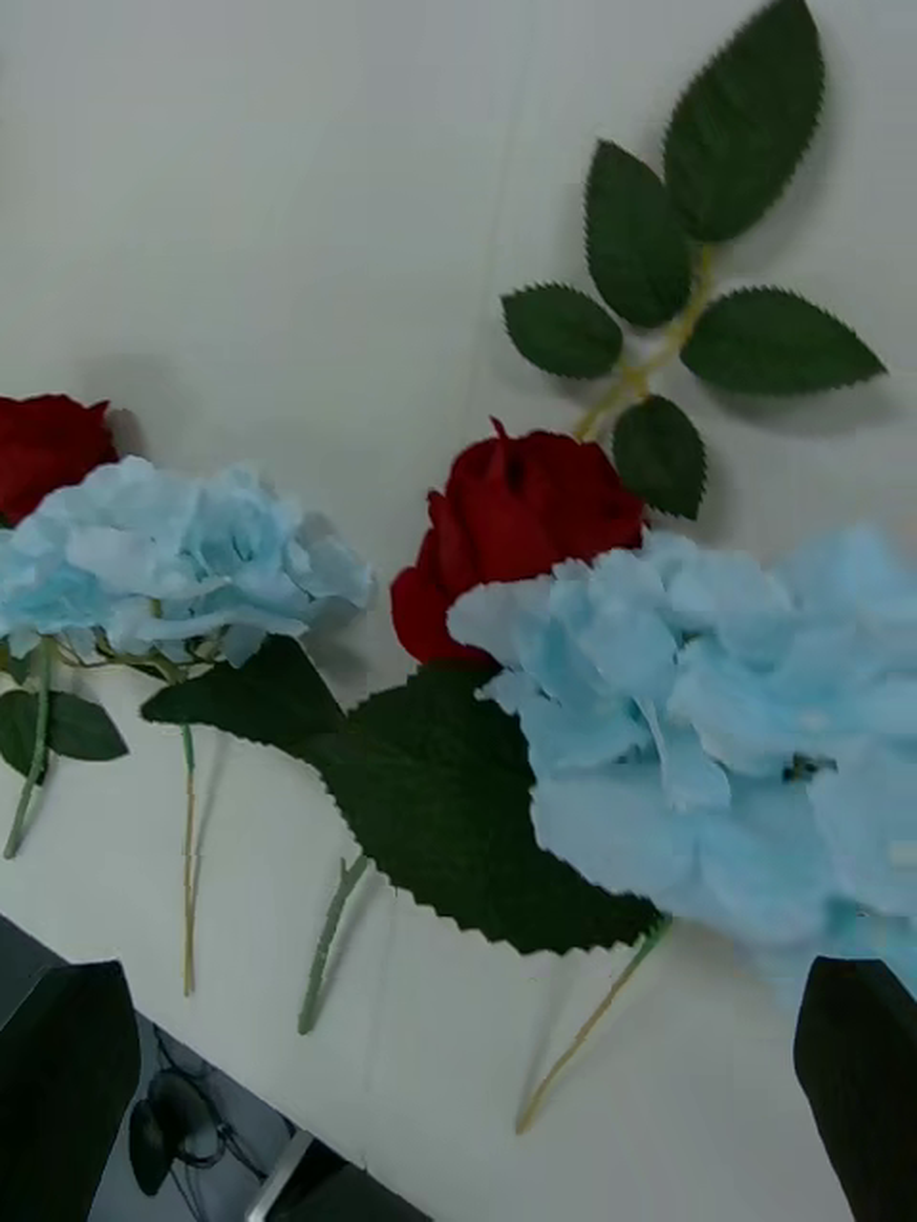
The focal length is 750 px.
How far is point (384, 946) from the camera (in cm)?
34.4
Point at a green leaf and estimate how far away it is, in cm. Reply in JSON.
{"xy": [736, 138], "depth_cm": 22.2}
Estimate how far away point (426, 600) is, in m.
0.241
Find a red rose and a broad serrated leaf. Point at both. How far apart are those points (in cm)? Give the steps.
Red rose: at (501, 506), depth ≈ 22.6 cm
Broad serrated leaf: at (553, 329), depth ≈ 25.4 cm
Gap across the image ≈ 6.7 cm
Depth gap = 25.4 - 22.6 = 2.8 cm
Distance = √(gap across the image² + depth gap²) = √(6.7² + 2.8²) = 7.3 cm
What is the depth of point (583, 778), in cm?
15.8
